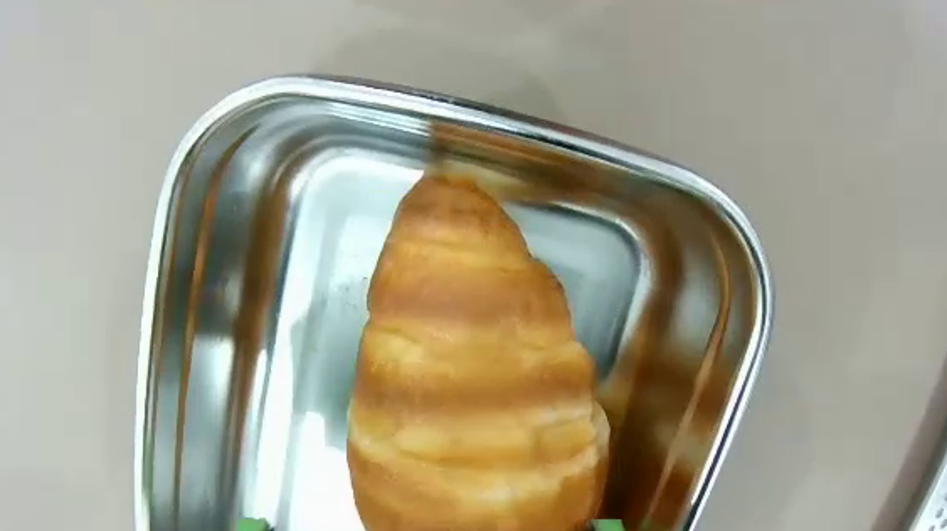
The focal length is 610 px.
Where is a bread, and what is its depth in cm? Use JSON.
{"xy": [480, 427], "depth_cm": 11.9}
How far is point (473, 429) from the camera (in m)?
0.118
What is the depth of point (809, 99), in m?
0.144
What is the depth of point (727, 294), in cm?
12.0
